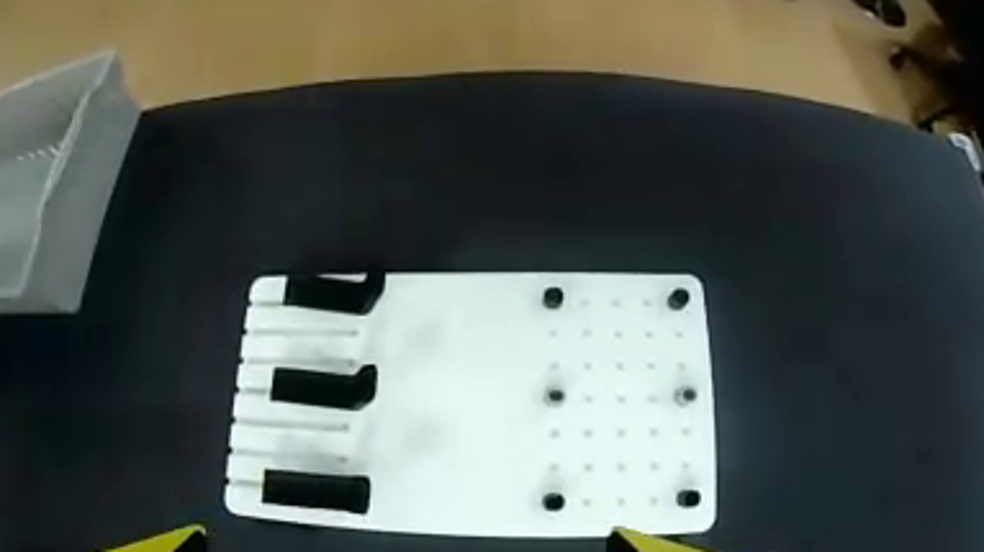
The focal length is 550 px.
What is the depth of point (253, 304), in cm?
35.4
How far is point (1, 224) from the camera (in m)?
0.445
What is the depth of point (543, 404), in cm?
31.0
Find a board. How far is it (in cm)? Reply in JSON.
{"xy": [476, 404], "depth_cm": 31.5}
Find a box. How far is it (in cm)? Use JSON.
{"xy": [3, 186], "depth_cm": 46.0}
